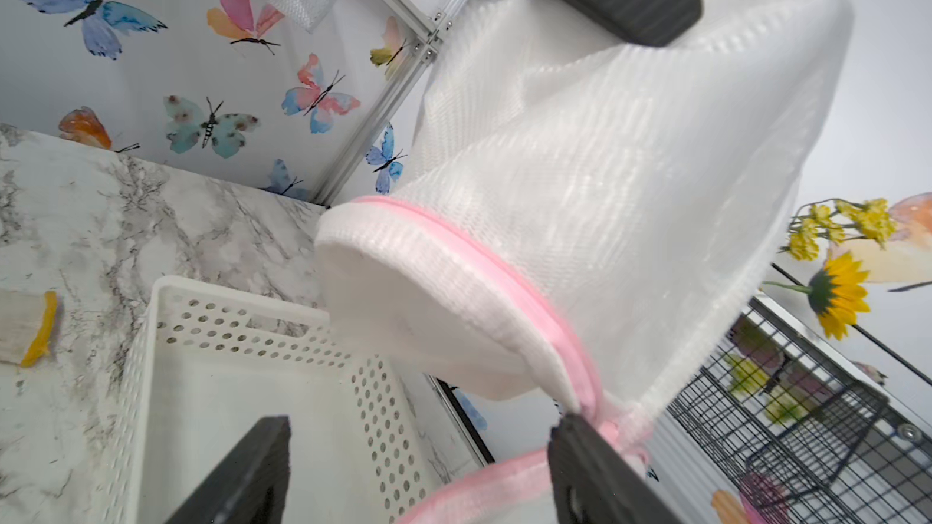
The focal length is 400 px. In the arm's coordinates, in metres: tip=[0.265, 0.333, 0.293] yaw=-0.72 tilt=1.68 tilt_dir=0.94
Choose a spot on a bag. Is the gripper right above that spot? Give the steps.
Bag: at (606, 172)
Spot straight below the gripper: (413, 442)
Gap right in the image ≈ 0.000 m
Gap up in the image ≈ 0.018 m
Image right, in the arm's axes = (cos(yaw), sin(yaw)) = (cos(-0.72), sin(-0.72)) = (0.752, -0.659)
Image up, in the arm's axes = (-sin(yaw), cos(yaw)) = (0.659, 0.752)
Move = gap right × image right + gap up × image up = 0.000 × (0.752, -0.659) + 0.018 × (0.659, 0.752) = (0.012, 0.014) m
New position = tip + move = (0.265, 0.333) + (0.012, 0.014) = (0.277, 0.347) m
Length of the move = √(0.012² + 0.014²) = 0.018 m
Lined up (within 0.02 m)? 0.018 < 0.02, so yes
